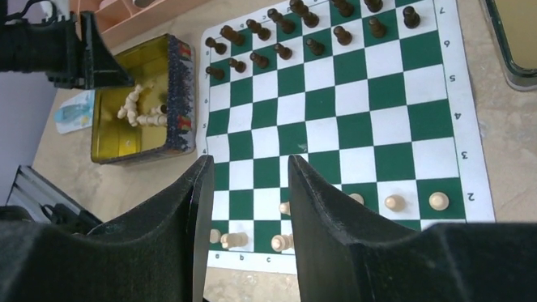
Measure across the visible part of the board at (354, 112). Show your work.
Actual size ~ 32.9 cm
Opposite edges: (197, 140), (470, 92)
Size in pixels = sqrt((470 - 197)**2 + (140 - 92)**2) = 277 px
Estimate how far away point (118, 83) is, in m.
0.495
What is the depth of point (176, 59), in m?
0.497
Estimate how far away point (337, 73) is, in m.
0.400
